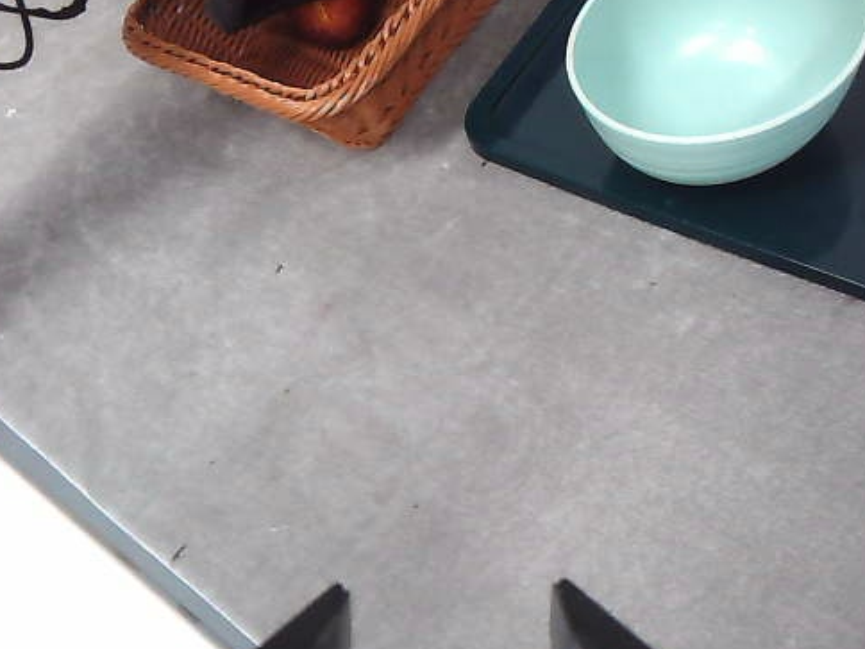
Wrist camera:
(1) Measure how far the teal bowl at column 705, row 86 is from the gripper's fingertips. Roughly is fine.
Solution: Measured at the fingertips, my distance to the teal bowl is 0.35 metres.
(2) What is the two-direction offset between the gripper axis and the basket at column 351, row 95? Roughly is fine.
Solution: Pointing the fingers straight at the basket calls for a shift of 0.05 metres to the left and 0.08 metres up.
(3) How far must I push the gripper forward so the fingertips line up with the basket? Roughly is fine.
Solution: Moving straight along its axis, the tool tip reaches the level of the basket after 0.31 metres.
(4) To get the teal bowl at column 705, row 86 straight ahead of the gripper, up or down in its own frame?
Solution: To aim directly at the teal bowl at column 705, row 86, the end effector must shift, in its own frame, up.
